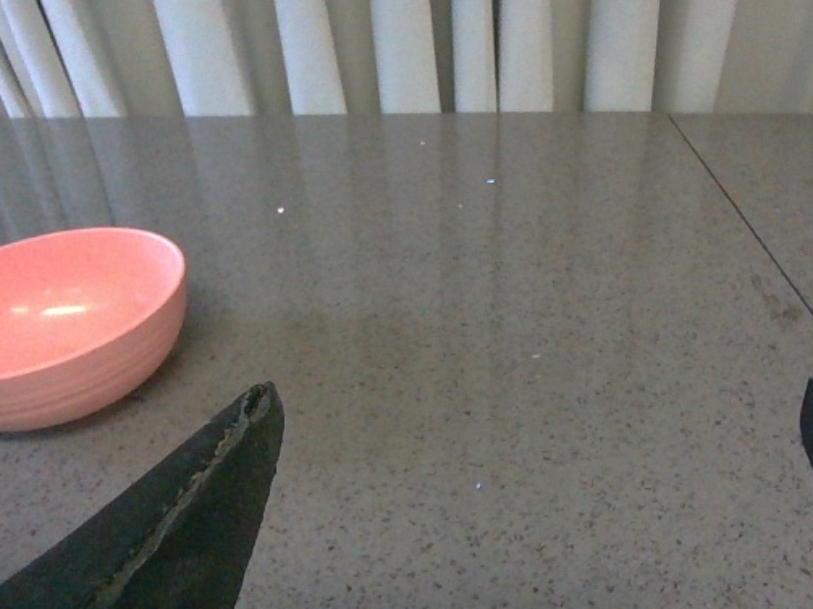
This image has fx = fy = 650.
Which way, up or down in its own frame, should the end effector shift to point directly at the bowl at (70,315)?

down

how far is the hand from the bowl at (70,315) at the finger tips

34.3 cm

